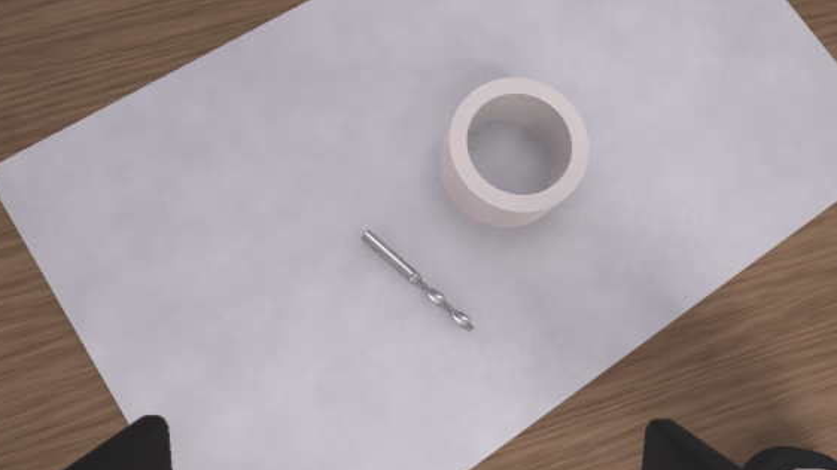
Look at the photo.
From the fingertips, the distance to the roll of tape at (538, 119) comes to 0.370 meters.
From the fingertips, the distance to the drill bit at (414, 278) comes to 0.312 meters.
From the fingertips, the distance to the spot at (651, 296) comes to 0.381 meters.
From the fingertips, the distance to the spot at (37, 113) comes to 0.448 meters.
